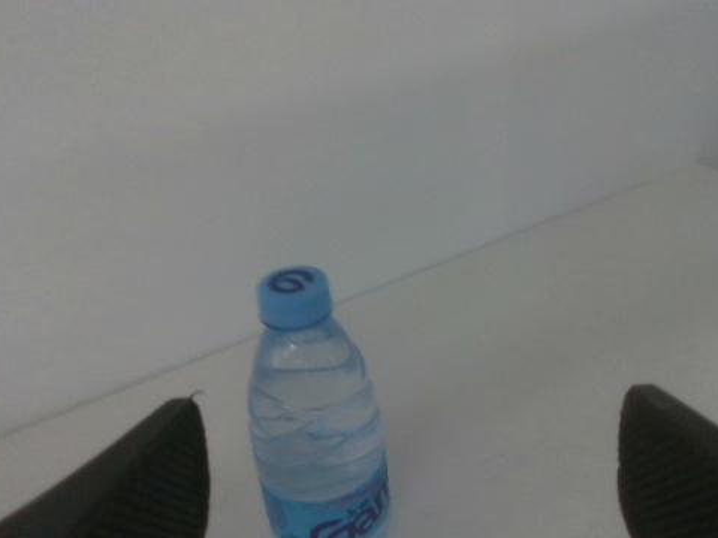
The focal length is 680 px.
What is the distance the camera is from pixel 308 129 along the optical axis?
0.507 m

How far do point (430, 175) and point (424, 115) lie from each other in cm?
5.5

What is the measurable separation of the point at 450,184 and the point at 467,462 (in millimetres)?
264

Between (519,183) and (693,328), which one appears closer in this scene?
(693,328)

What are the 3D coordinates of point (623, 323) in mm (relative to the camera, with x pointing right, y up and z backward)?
(209, -43, -530)

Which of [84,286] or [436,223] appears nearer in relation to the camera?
[84,286]

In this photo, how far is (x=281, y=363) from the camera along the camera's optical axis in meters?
0.300

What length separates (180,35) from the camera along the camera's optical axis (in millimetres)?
434

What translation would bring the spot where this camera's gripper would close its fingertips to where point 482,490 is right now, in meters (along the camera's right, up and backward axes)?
(0.065, -0.102, -0.286)

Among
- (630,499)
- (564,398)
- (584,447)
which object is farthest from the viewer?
(564,398)

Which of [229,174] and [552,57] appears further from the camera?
[552,57]

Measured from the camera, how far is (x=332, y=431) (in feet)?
1.019

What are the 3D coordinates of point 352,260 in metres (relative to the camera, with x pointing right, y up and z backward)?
(-0.006, 0.007, -0.580)

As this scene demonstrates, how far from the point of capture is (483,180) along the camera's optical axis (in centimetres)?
61.7

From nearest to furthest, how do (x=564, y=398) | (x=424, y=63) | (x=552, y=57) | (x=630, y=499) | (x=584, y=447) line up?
(x=630, y=499), (x=584, y=447), (x=564, y=398), (x=424, y=63), (x=552, y=57)

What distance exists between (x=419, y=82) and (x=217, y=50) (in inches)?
6.55

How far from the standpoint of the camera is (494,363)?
50.9 cm

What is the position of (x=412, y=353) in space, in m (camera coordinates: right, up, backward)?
(0.042, -0.067, -0.532)

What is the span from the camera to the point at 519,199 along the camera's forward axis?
652mm

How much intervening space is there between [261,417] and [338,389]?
0.040m

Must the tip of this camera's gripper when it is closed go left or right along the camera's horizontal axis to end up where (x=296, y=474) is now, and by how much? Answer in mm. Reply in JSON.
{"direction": "left", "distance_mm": 38}

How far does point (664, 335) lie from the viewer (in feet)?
1.673

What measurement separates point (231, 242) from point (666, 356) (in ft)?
1.092

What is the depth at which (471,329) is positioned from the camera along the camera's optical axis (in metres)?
0.550

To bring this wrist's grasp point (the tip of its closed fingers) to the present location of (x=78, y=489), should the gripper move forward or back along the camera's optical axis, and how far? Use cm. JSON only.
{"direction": "back", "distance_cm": 3.1}

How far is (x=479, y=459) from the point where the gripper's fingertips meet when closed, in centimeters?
32.8

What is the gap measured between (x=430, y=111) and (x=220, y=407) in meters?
0.285
